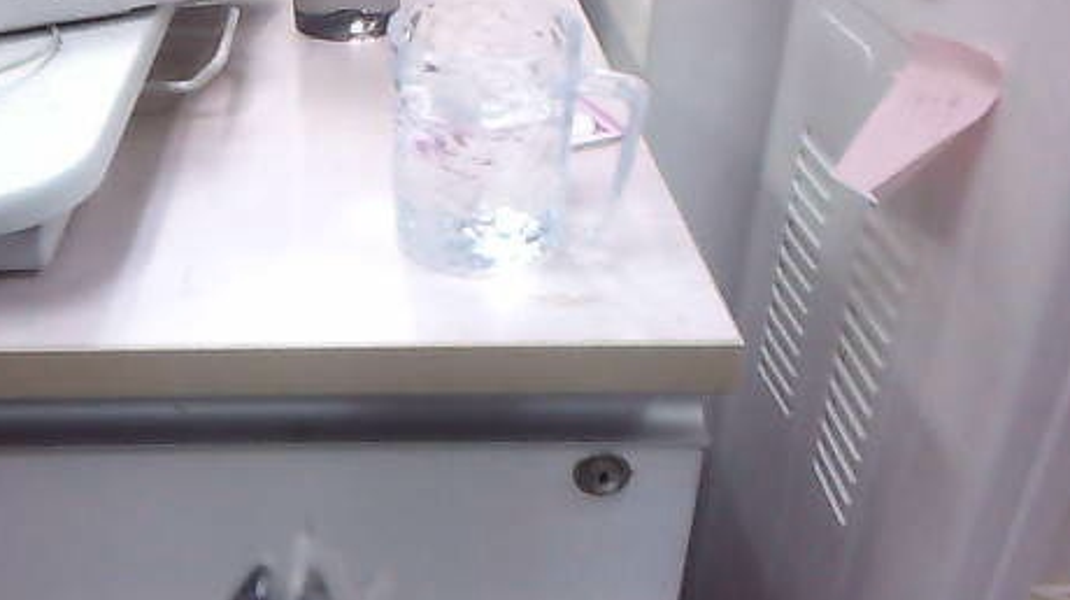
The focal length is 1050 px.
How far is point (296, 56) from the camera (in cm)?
64.0
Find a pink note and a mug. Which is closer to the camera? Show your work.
Pink note: at (943, 91), depth ≈ 44.0 cm
Mug: at (491, 80), depth ≈ 39.6 cm
Compare the depths: 39.6 < 44.0
Answer: mug
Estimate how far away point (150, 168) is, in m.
0.521
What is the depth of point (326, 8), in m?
0.668
